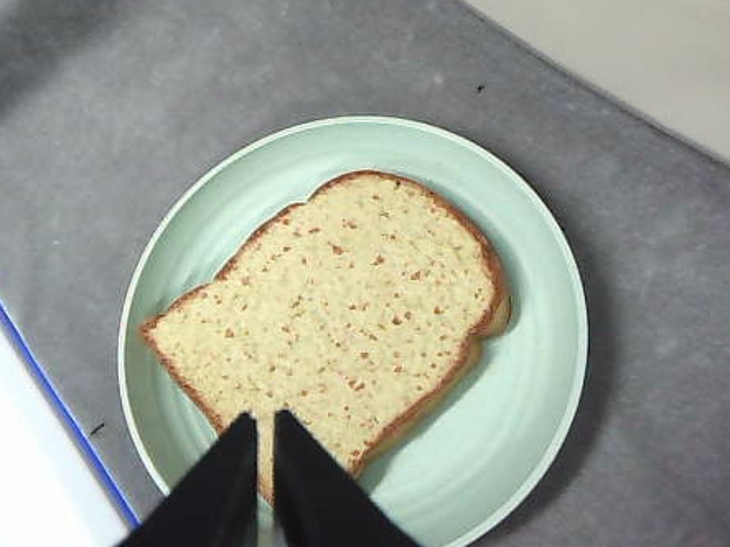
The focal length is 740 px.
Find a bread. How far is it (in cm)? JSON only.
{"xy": [353, 307], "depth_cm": 32.1}
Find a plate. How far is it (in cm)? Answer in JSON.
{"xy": [477, 455], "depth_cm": 29.9}
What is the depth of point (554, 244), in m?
0.311
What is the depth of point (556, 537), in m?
0.283
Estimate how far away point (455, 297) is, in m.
0.308
